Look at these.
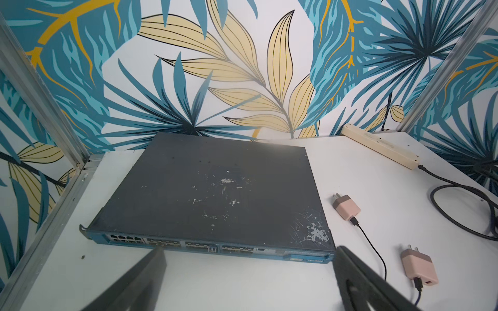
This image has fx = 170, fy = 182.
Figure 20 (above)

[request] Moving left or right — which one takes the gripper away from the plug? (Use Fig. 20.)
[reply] left
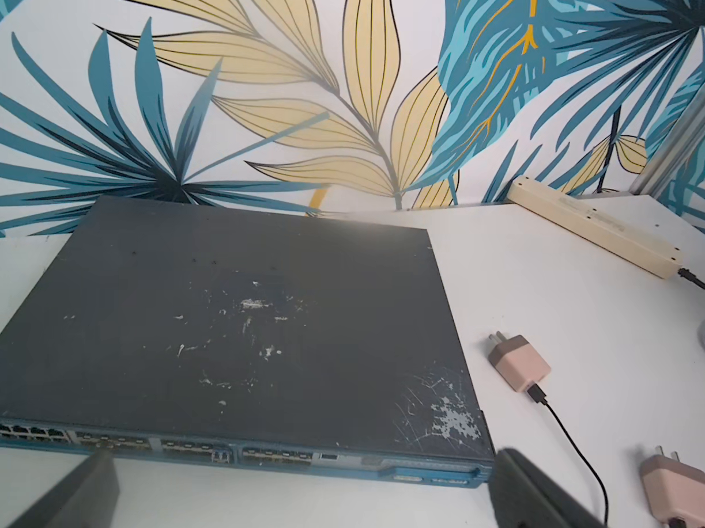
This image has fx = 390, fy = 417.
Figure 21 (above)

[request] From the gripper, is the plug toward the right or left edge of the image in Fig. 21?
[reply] right
